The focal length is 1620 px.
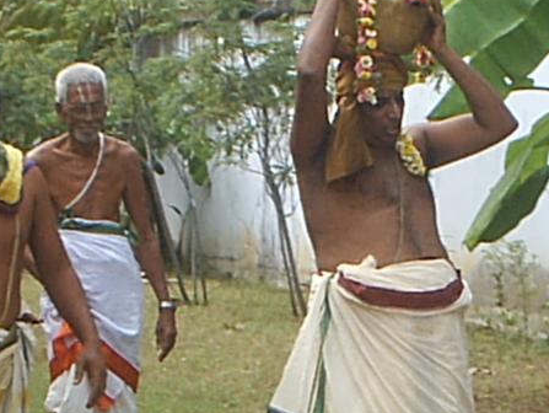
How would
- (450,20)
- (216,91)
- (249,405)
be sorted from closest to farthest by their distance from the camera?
(450,20)
(249,405)
(216,91)

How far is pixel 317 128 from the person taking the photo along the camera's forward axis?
4.55 m

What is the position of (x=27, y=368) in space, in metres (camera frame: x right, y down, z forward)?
(-0.79, 0.52, 5.23)

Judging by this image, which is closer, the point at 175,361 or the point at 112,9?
the point at 175,361

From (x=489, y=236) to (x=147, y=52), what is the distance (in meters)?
7.53

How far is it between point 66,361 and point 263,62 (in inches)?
277

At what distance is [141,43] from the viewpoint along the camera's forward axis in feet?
51.3

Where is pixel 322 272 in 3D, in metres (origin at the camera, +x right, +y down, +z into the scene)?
(0.14, 0.19, 4.60)

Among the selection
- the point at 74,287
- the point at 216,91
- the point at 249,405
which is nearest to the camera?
the point at 74,287

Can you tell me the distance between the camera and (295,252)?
52.3ft

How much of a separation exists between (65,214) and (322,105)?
8.40ft

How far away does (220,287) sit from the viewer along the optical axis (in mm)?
16426

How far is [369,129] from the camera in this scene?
4573 millimetres

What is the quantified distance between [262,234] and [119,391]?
9.88 meters

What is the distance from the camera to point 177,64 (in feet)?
45.6

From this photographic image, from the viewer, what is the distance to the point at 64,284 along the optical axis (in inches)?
214

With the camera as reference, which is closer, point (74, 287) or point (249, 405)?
point (74, 287)

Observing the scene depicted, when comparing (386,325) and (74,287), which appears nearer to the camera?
(386,325)

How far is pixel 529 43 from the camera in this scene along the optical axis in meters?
6.88

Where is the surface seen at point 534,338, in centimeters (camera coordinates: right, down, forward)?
(202, 102, 1253)

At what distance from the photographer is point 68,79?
22.0 feet

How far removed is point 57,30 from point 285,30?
10.7ft

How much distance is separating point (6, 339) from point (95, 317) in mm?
1642
